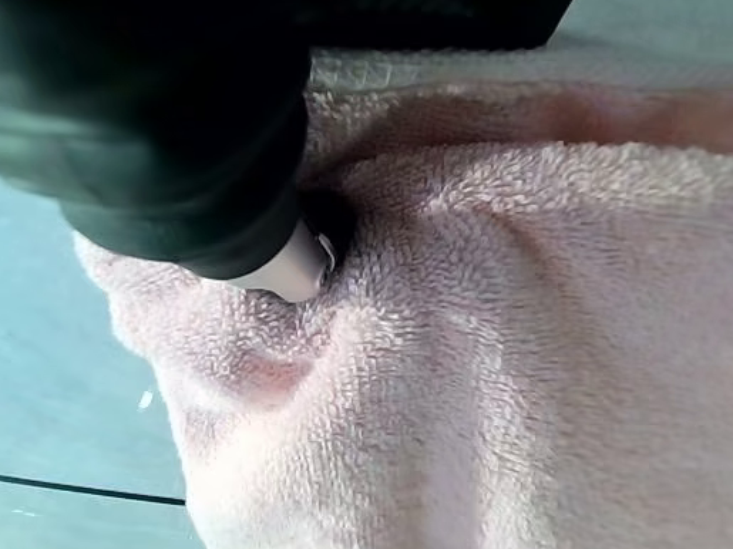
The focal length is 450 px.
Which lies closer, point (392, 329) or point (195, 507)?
point (392, 329)

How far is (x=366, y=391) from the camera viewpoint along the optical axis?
0.091 m

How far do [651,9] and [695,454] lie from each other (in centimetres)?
12.4

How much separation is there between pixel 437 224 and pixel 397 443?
0.154 ft

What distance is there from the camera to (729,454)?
0.439ft

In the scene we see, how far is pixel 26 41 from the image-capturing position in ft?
0.141

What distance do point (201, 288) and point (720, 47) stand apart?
0.488ft

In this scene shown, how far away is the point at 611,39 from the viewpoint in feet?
0.401

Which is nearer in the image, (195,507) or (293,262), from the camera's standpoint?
(293,262)

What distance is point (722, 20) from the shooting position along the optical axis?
0.129m

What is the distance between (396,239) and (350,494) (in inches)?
2.24

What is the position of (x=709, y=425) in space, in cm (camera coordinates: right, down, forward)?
(9.7, 4.3, 13.0)

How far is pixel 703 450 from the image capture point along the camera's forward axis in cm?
13.2

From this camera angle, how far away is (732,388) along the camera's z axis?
0.128 metres

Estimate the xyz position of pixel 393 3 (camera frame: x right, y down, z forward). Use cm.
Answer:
(0.6, -6.3, 10.7)

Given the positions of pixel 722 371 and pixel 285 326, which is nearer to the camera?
pixel 285 326

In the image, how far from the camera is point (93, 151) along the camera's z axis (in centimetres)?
5.3

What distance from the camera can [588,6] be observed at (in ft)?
0.398

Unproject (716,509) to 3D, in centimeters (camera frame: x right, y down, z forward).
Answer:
(10.5, 7.1, 13.6)

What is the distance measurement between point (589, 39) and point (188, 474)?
0.160 metres

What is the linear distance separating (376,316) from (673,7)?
121 millimetres
